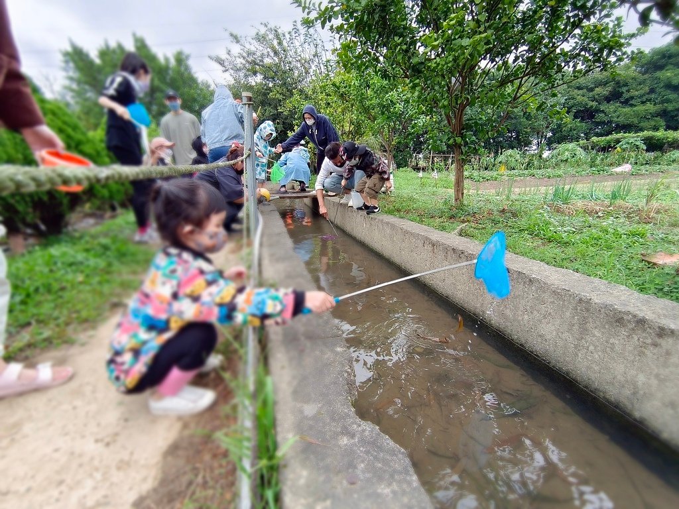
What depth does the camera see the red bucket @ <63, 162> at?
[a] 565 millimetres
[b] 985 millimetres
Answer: [b] 985 millimetres
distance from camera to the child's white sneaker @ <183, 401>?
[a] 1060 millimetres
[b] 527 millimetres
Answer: [a] 1060 millimetres
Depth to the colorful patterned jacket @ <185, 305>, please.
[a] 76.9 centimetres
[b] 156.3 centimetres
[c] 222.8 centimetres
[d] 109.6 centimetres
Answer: [d] 109.6 centimetres
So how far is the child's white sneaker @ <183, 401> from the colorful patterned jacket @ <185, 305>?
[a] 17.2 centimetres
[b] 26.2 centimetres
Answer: [b] 26.2 centimetres
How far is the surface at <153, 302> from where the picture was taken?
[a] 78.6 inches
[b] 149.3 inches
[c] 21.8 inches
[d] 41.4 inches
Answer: [d] 41.4 inches
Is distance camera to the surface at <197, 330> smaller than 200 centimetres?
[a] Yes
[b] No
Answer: [a] Yes
